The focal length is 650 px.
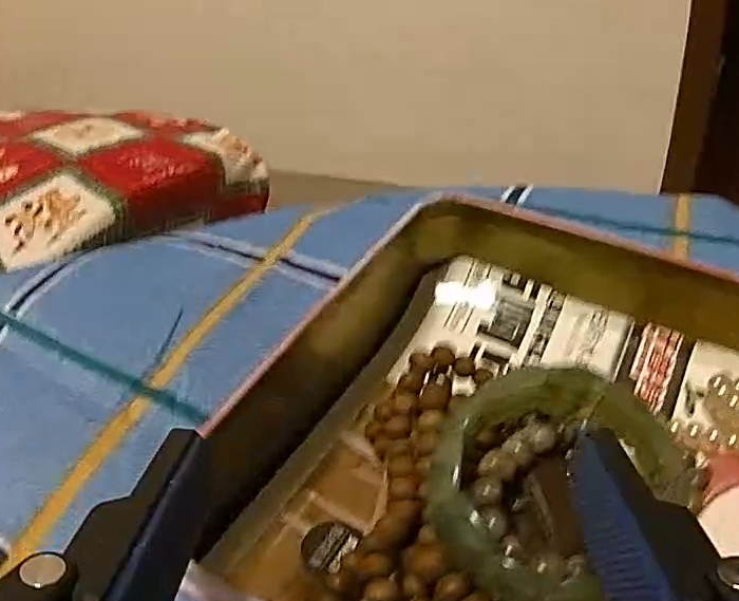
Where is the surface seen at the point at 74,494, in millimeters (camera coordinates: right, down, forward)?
(-88, 59, 174)

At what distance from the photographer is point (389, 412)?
0.193m

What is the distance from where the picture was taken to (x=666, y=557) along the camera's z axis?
0.255 ft

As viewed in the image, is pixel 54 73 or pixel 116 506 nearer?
pixel 116 506

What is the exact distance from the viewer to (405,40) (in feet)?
3.803

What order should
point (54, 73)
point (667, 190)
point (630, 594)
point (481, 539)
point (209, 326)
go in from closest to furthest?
point (630, 594) < point (481, 539) < point (209, 326) < point (667, 190) < point (54, 73)

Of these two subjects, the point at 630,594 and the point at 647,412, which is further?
the point at 647,412

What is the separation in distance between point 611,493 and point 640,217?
0.199 m

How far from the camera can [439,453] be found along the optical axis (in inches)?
5.61

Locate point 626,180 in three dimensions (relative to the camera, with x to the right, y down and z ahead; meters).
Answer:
(0.508, -0.235, 1.201)

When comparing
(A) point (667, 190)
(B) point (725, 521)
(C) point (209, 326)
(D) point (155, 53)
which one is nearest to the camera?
(B) point (725, 521)

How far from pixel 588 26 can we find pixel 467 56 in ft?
0.772

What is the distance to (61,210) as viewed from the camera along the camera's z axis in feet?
1.126

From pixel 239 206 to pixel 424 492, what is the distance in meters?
0.361

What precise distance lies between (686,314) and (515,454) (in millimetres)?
85

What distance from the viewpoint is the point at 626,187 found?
1207 millimetres

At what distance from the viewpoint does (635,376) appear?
19.9 cm

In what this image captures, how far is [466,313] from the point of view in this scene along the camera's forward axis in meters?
0.221

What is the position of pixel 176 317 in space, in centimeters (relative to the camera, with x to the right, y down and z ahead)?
(-7.0, 0.6, 22.9)

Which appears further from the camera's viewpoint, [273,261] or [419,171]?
[419,171]

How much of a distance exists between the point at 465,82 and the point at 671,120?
404 mm

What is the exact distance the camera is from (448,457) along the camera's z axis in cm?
14.1

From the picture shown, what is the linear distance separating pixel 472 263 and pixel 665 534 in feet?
0.498
